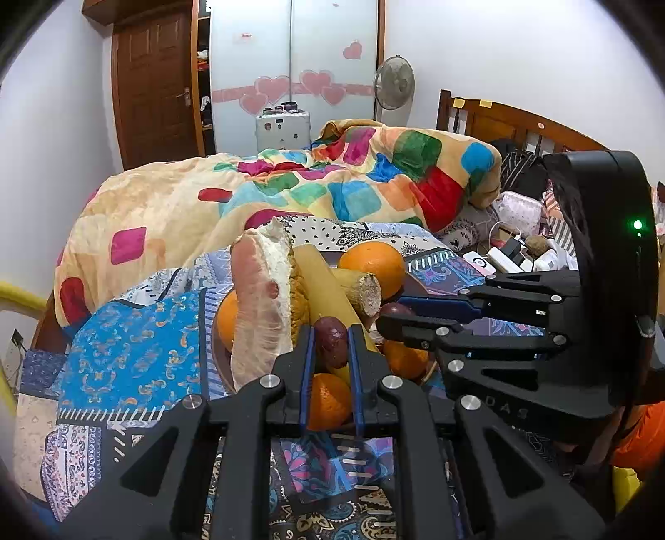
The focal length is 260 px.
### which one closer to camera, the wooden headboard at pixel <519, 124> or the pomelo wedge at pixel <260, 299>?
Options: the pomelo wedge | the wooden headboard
the pomelo wedge

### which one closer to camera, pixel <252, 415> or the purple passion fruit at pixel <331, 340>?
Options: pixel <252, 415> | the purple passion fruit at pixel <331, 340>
pixel <252, 415>

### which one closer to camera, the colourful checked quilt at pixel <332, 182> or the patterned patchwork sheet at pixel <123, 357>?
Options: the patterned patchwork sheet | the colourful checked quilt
the patterned patchwork sheet

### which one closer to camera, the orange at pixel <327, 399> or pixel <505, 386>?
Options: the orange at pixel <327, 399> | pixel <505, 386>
pixel <505, 386>

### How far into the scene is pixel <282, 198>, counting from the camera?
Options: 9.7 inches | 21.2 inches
21.2 inches

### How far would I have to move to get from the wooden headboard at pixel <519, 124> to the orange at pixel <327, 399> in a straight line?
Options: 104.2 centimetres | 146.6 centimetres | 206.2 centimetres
146.6 centimetres

